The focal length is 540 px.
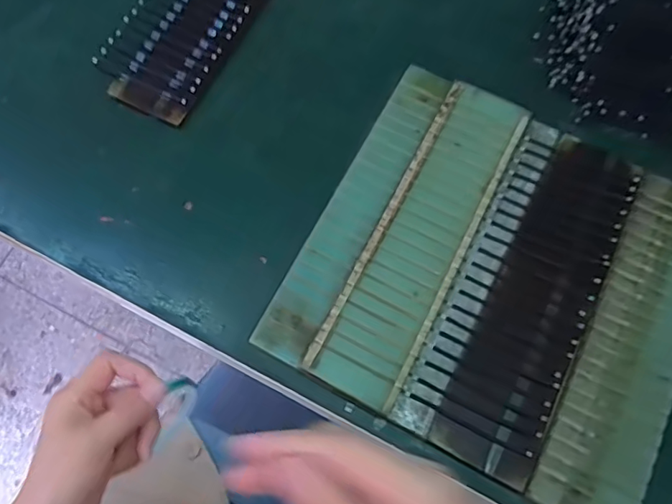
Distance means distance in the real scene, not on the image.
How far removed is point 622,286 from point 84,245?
0.380 metres

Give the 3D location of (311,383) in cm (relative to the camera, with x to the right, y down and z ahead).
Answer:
(-1.8, 8.7, 35.4)

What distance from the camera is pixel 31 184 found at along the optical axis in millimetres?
374

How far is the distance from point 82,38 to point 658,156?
46.1 centimetres

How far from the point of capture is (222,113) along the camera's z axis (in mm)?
426

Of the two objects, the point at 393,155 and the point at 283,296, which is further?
the point at 393,155

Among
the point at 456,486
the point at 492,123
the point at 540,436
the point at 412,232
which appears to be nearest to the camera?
the point at 456,486

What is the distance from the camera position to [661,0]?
49.0 cm

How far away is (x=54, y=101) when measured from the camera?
0.396 metres

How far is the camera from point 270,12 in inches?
18.67

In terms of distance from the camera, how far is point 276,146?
0.425 m

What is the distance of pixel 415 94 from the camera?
459mm

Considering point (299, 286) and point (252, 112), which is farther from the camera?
point (252, 112)

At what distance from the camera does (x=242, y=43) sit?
0.457m

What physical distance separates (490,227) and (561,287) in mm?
63

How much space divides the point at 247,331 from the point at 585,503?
236 mm

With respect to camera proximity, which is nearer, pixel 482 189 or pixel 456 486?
pixel 456 486

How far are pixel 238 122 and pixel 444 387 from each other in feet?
0.812

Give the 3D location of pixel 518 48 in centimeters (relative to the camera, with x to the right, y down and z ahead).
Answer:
(14.2, -16.3, 49.9)

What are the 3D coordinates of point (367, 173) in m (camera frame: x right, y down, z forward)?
(0.019, -0.057, 0.423)

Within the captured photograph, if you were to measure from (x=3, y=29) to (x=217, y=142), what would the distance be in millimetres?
197

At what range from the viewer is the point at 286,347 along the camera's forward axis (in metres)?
0.358

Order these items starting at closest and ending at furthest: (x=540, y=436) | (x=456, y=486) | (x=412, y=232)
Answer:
1. (x=456, y=486)
2. (x=540, y=436)
3. (x=412, y=232)
